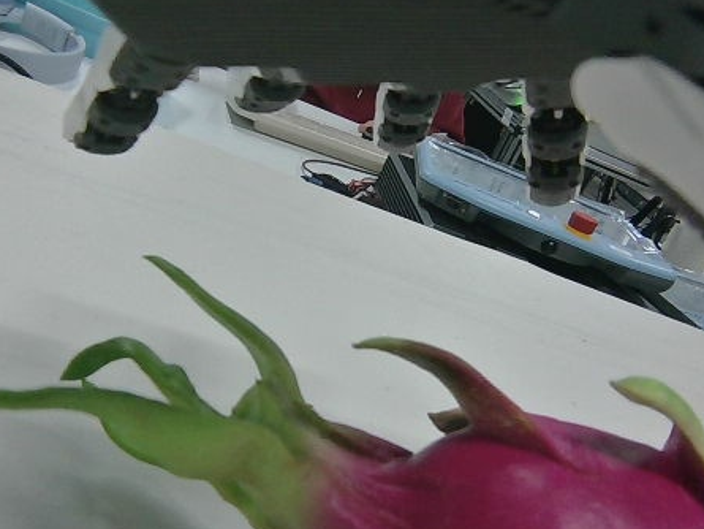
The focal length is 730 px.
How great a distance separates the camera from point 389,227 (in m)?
0.59

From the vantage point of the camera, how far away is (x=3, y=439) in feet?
0.80

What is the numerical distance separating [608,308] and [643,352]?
0.07 meters

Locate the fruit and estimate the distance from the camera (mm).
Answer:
[545,528], 169 mm

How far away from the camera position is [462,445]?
0.630ft

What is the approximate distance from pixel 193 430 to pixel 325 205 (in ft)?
1.39

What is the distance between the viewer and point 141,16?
9.2cm

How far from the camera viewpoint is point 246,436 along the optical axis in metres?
0.17

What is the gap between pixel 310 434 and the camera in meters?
0.20

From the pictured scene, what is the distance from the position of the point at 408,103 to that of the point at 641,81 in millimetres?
105

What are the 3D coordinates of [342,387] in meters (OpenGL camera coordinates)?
(-0.005, -0.060, -0.357)

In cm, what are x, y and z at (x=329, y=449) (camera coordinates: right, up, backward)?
(-0.6, -5.0, -19.7)

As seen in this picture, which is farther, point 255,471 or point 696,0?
point 255,471

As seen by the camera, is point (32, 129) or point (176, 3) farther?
point (32, 129)

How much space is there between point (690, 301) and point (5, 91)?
85.1 cm

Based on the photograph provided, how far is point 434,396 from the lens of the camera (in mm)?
387

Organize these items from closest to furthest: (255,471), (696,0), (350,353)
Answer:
(696,0), (255,471), (350,353)

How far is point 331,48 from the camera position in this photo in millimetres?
96
